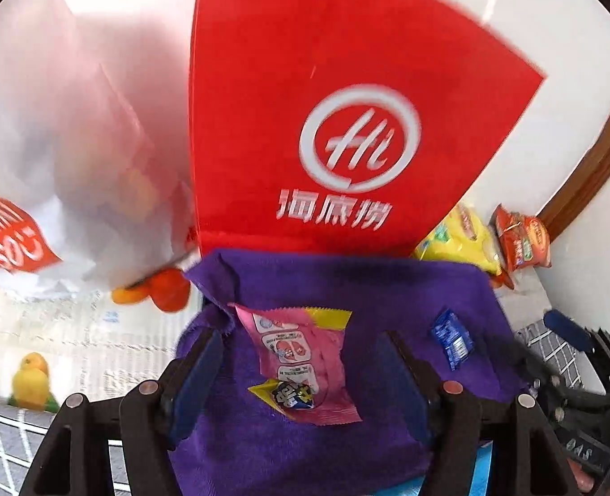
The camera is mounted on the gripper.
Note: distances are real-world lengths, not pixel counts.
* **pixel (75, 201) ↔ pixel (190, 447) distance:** 17 centimeters.
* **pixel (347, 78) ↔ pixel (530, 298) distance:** 48 centimeters.
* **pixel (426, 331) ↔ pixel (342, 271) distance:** 11 centimeters.
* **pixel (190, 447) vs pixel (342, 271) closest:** Pixel (190, 447).
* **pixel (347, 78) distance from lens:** 14 centimeters.
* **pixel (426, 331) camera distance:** 26 centimeters.
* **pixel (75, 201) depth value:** 12 centimeters.
